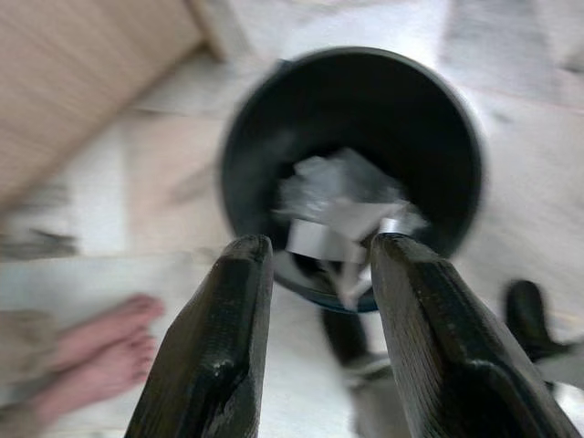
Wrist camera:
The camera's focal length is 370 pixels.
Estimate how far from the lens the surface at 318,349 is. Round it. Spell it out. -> Sixty-three centimetres
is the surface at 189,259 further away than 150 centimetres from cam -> No
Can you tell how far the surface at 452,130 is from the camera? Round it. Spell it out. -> Forty-two centimetres
